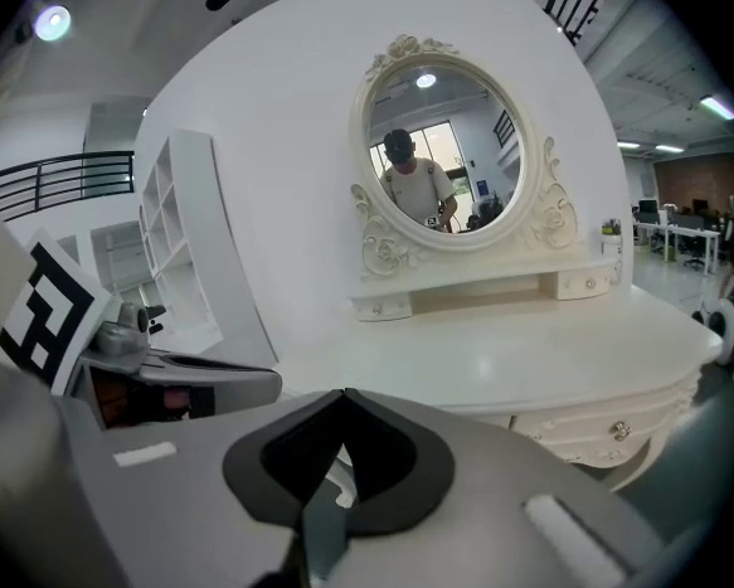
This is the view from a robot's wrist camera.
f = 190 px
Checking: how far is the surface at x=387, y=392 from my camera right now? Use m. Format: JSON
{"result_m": 0.28}

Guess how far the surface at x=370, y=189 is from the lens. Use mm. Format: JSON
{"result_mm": 534}

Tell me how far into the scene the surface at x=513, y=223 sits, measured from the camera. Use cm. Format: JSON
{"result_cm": 44}

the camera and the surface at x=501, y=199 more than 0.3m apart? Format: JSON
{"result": true}

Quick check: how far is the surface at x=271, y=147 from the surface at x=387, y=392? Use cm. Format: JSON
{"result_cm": 94}

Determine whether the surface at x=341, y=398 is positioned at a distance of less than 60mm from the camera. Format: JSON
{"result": false}

